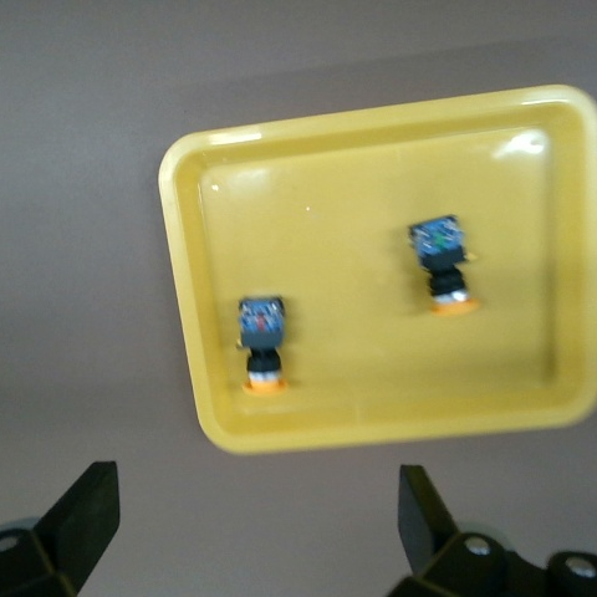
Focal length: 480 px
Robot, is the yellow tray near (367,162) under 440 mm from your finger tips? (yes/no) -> Yes.
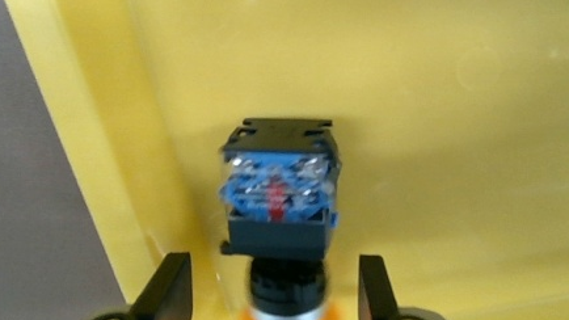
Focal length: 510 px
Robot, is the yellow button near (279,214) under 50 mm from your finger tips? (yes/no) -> Yes.
